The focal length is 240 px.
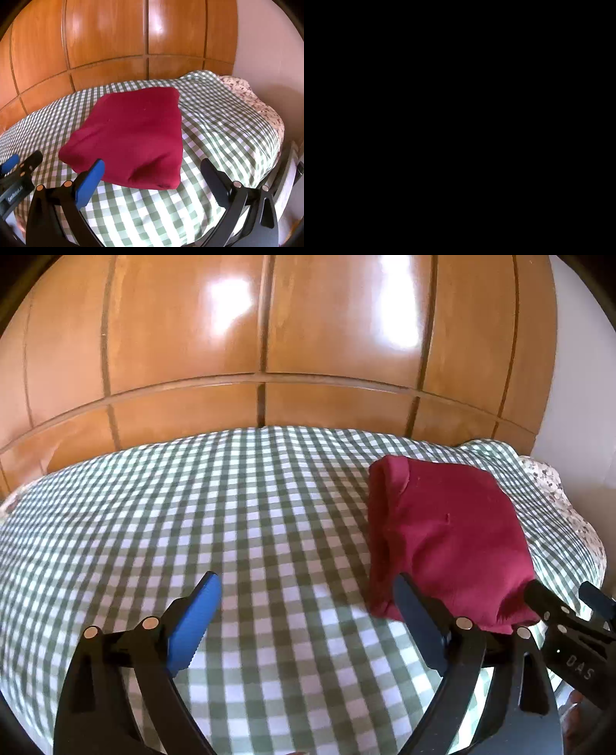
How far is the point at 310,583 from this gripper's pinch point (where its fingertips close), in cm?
9.9

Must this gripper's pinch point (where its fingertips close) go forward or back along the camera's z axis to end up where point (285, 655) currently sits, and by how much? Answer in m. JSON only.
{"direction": "forward", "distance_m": 0.034}

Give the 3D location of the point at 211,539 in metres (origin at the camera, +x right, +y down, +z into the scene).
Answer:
(-0.111, 0.031, 0.258)

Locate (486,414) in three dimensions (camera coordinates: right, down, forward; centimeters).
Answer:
(60.3, -33.0, 57.9)

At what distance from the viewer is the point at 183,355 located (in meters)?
0.372

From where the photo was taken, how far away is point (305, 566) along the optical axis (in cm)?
24.0

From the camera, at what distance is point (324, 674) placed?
0.152 metres

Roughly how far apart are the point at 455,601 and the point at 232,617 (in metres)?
0.193

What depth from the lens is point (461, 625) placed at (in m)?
0.064

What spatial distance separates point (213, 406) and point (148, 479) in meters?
0.222

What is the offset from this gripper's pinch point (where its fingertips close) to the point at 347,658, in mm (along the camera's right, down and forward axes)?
(32, 82, 33)

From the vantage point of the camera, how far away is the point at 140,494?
31.0 centimetres

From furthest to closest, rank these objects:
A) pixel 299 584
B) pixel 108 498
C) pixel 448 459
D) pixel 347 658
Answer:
pixel 448 459 → pixel 108 498 → pixel 299 584 → pixel 347 658

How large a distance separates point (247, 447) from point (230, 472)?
0.084 m

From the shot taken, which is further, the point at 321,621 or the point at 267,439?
the point at 267,439

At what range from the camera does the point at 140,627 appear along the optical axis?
0.203ft

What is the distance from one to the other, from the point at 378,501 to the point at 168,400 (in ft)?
1.586

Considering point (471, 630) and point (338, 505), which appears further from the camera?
point (338, 505)

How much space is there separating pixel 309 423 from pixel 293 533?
1.122 ft

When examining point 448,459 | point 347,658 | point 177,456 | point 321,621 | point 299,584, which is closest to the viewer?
point 347,658

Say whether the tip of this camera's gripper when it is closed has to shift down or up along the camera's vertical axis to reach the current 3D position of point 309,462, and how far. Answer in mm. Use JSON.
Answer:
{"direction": "up", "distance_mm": 121}

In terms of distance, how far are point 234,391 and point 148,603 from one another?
0.442 m

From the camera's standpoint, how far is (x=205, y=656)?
154 millimetres

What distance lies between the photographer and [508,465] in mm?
530

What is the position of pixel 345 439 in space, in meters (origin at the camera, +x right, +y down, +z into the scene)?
(0.082, -0.160, 0.497)

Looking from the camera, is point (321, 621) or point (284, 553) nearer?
point (321, 621)

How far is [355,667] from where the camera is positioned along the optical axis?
15.8 centimetres
